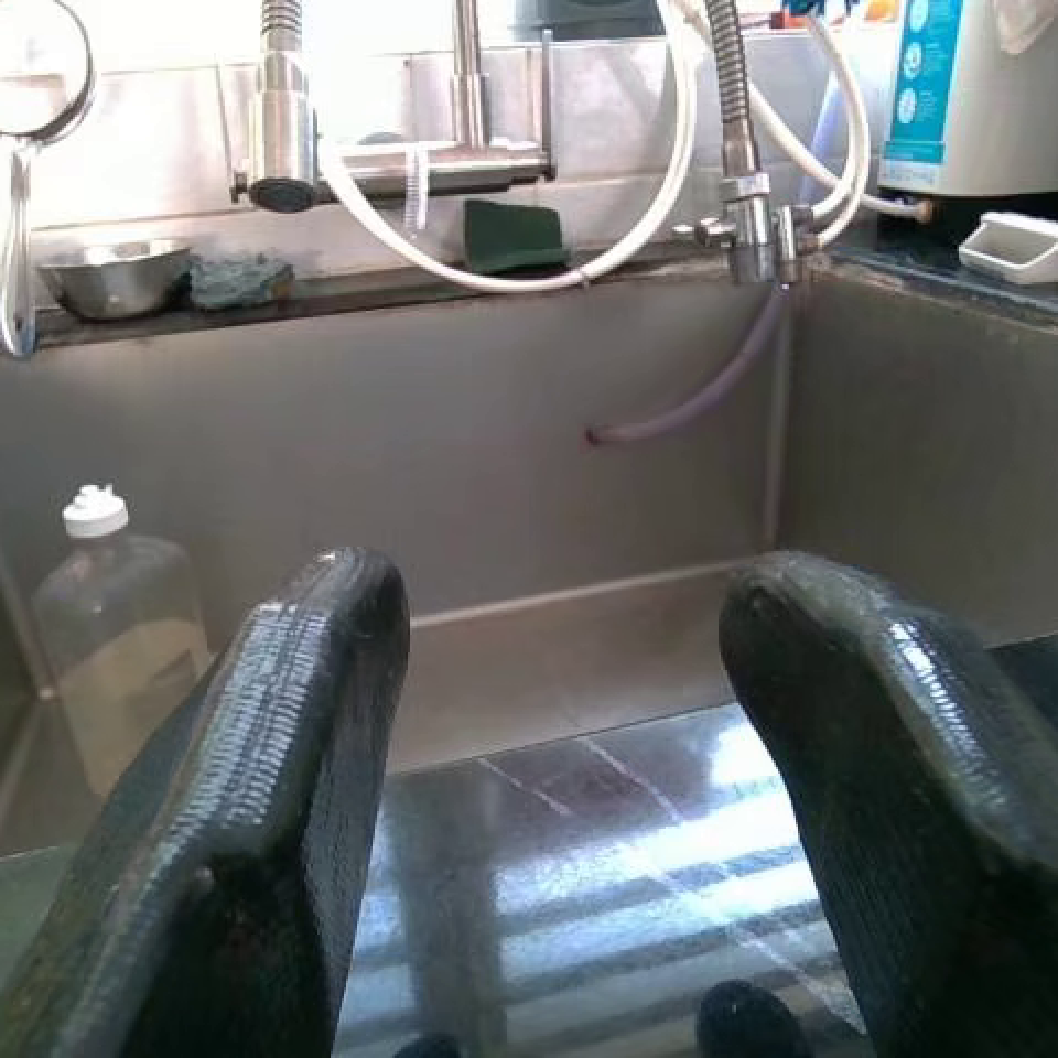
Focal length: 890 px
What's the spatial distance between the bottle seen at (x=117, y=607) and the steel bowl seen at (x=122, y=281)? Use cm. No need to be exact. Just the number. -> 18
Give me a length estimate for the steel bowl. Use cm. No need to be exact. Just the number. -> 7
